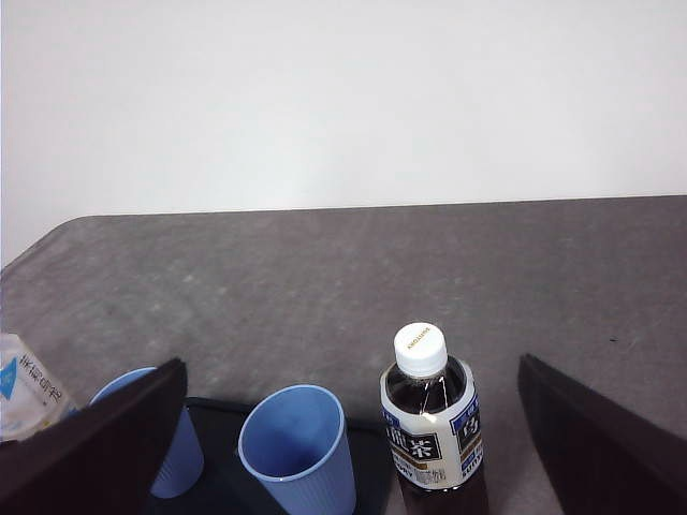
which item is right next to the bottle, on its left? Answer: a blue cup
What's the 3D distance pixel (199, 29) to pixel (20, 292) in inches? No need to be exact. Write numbers in words. Answer: Twenty inches
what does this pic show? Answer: A wrist or gripper camera view of two blue cups, a labelled drink bottle and part of a pale package on a dark surface, with dark gripper fingers at the sides.
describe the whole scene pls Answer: A dark grey-brown surface sits in front of a plain white background. Two blue cups are on something flat and black, with a white-capped bottle of dark liquid to their right and part of a pale package at the left edge. Dark, blurry gripper fingers come in from both lower corners.
